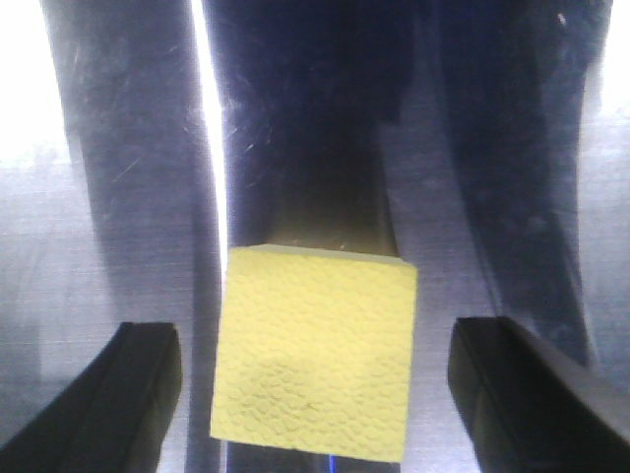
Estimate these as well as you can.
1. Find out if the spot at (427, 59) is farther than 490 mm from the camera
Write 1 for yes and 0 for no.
0
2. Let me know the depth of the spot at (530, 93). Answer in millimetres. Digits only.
199
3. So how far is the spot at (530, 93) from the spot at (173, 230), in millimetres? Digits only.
160
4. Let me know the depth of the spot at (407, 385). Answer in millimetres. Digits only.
145
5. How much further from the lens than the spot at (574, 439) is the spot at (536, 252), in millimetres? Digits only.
128
